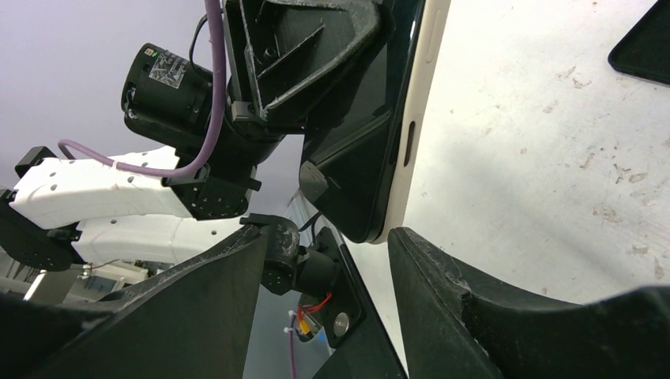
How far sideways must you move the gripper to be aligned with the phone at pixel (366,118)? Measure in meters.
Right by 0.018 meters.
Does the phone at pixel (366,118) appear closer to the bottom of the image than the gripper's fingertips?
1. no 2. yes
1. no
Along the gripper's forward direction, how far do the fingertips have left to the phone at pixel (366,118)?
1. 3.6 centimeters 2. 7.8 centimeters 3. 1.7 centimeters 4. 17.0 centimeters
1. 3.6 centimeters
